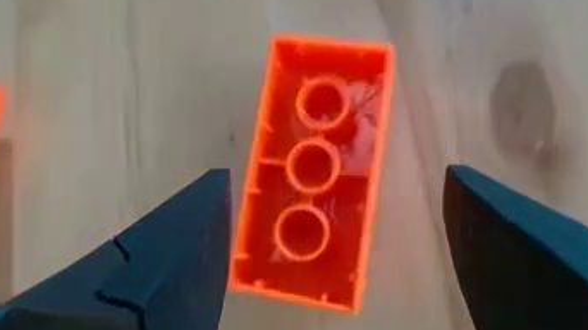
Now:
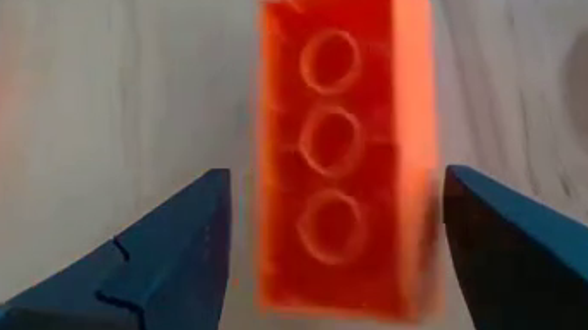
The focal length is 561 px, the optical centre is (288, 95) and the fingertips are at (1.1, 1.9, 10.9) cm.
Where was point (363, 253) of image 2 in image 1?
[325, 253]
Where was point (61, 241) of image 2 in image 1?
[74, 249]
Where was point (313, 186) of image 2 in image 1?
[293, 199]
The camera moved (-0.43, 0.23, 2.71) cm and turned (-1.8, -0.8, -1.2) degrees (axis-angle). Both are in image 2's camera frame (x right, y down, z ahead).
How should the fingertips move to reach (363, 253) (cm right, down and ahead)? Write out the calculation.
Match in image 1: (325, 253)
Lens distortion: small
With the camera's turn undone = (325, 253) rotated by (1.8, 0.8, 1.2) degrees = (329, 235)
Parallax in x = 329 - 363 = -34 px
Pixels from centre = 329 - 288 = 41 px
Depth = (focal length * move right - pixels from centre * move ahead) / parallax = (561 * (-0.43) - 41 * 2.71) / (-34) = (-241.23 - 111.11) / (-34) = -352.34 / (-34) = 10.4 cm
Right of the camera = (x - centre x) * depth / focal length = (363 - 288) * 10.4 / 561 = 1.4 cm
Down from the camera = (y - centre y) * depth / focal length = (253 - 95) * 10.4 / 561 = 2.9 cm
From the fingertips = (right, down, depth) - fingertips = (1.4, 2.9, 10.4) - (1.1, 1.9, 10.9) = (0.3, 1.0, -0.5) cm
Is that point where the fingertips would close? yes
